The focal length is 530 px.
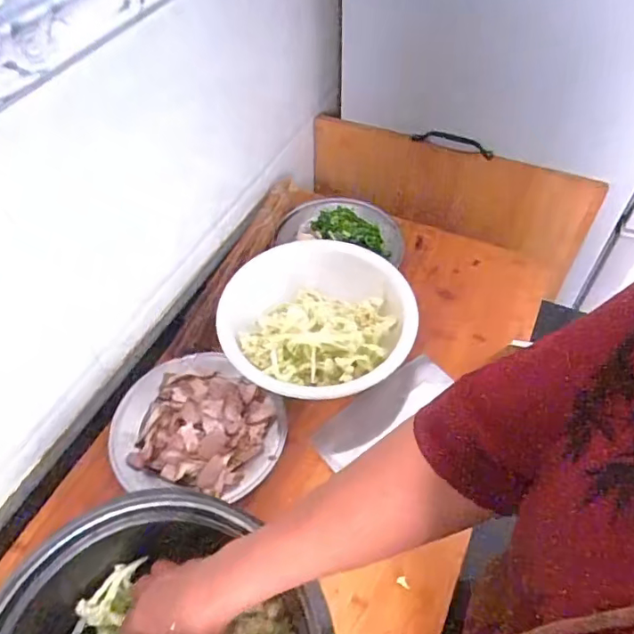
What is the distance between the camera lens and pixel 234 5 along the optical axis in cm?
75.7

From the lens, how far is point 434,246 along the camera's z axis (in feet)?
2.779

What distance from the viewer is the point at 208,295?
2.605 ft

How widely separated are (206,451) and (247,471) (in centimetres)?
5.3

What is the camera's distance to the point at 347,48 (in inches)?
39.95

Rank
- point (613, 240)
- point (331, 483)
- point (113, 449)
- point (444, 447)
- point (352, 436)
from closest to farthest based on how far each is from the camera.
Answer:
point (444, 447), point (331, 483), point (113, 449), point (352, 436), point (613, 240)

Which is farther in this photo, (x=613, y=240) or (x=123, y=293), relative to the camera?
(x=613, y=240)

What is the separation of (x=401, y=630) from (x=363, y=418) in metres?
0.248

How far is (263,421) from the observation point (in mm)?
648

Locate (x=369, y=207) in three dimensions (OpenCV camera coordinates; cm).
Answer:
(9.1, -18.7, 91.0)

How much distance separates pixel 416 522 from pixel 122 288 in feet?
1.736

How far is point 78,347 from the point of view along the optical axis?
2.205ft

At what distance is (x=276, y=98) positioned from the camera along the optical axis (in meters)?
0.964

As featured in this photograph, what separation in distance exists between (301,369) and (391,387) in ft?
0.424

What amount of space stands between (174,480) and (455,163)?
2.257 ft

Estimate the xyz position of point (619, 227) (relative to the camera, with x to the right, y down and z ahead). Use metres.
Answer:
(0.501, -0.148, 0.881)

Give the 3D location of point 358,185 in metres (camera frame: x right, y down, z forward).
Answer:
(0.088, -0.278, 1.125)

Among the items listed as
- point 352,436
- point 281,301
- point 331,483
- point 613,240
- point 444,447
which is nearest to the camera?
point 444,447

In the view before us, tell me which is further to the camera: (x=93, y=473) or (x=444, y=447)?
(x=93, y=473)

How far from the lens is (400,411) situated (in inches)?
27.25

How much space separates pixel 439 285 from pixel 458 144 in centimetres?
27.6

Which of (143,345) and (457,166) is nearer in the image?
(143,345)

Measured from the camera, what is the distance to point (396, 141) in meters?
0.978
